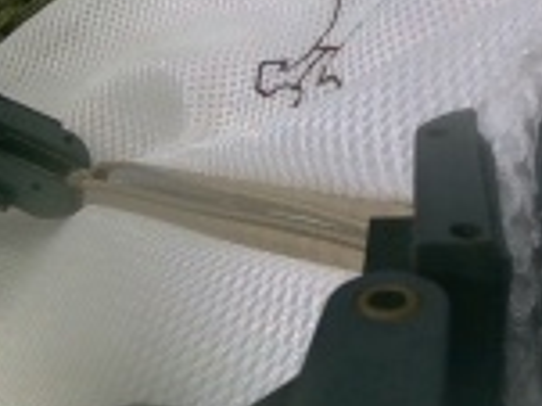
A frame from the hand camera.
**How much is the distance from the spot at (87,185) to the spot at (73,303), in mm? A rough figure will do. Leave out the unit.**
50

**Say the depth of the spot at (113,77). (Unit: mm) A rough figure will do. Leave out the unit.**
346

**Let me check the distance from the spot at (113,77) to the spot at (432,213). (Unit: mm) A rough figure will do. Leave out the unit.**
279

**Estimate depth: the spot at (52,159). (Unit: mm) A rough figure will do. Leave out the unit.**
303

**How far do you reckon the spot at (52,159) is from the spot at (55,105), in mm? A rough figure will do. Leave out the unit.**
67

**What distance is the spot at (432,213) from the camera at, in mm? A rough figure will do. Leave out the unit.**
86

